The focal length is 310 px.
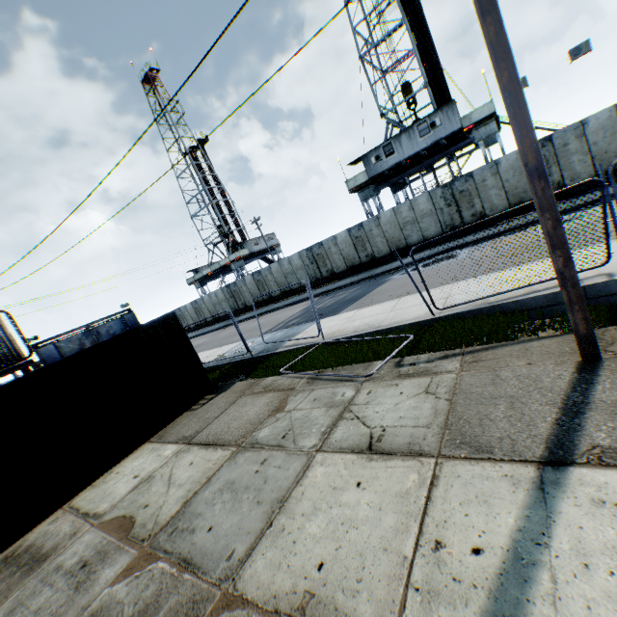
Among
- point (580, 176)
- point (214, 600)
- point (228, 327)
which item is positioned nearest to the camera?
point (214, 600)

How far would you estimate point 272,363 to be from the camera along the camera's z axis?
10.6 meters

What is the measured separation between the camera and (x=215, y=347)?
808 inches

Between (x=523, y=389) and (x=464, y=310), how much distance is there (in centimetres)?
384

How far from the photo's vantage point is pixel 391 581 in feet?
8.90

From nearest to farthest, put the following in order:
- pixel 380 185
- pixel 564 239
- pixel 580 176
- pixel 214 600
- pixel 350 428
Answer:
1. pixel 214 600
2. pixel 564 239
3. pixel 350 428
4. pixel 580 176
5. pixel 380 185

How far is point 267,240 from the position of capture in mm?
46344

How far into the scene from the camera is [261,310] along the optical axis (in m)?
27.7

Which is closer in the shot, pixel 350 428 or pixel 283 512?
pixel 283 512

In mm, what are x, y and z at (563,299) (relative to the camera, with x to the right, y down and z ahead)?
(3422, -123, 4141)

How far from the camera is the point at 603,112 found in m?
14.4

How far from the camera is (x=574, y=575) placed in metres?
2.25

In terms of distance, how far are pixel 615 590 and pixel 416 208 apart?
2045 cm

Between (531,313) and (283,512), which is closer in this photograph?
(283,512)

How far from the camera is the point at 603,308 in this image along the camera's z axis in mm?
5652

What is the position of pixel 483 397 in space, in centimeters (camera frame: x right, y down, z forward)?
(253, 129, 446)

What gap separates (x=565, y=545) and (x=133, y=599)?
4629 mm

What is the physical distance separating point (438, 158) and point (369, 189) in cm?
558

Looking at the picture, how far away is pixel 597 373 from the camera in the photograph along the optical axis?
3977 millimetres

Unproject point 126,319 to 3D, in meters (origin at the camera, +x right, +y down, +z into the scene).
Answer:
(-24.06, 1.47, 40.84)

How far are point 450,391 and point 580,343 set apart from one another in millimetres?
1818

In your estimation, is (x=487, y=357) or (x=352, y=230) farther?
(x=352, y=230)

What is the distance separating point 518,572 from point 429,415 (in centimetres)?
223
